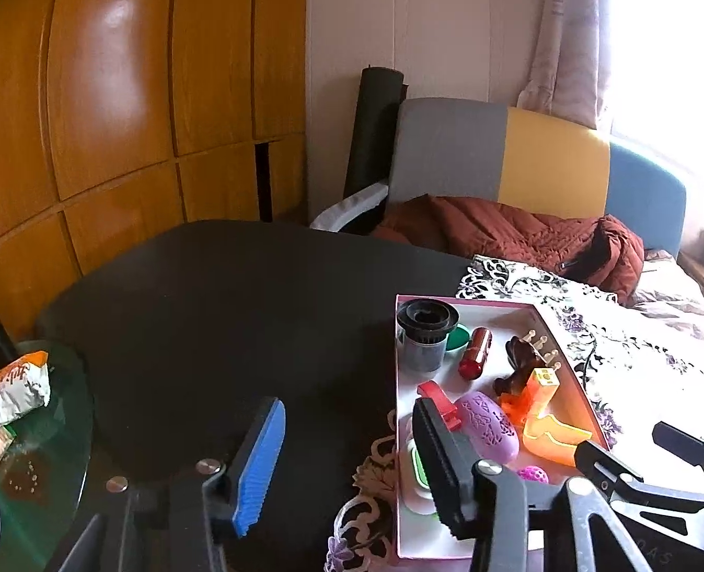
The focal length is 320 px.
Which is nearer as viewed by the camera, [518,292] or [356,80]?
[518,292]

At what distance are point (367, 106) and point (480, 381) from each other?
44.79 inches

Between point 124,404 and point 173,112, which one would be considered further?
point 173,112

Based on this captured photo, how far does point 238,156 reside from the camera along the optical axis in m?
1.041

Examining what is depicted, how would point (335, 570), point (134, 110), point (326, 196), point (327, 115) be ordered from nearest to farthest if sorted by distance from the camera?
point (335, 570)
point (134, 110)
point (327, 115)
point (326, 196)

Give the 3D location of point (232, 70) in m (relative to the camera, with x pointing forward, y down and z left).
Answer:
(0.877, -0.757, 0.402)

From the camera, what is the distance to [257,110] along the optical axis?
1.063 meters

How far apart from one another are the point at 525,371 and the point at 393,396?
130 millimetres

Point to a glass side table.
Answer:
(62, 456)

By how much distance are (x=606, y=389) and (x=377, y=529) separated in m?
0.304

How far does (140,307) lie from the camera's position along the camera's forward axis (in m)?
0.422

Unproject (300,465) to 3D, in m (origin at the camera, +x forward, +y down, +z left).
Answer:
(0.224, 0.141, 0.041)

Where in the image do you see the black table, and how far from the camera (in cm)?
[230,309], 41.7 cm

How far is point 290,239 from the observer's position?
63.1cm

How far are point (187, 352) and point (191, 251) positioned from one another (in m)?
0.324

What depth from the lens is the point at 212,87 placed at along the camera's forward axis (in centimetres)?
82.6

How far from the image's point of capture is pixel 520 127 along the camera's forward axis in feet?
2.839

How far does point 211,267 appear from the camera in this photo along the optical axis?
52.9cm

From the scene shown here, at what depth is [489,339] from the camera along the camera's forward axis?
0.329 m
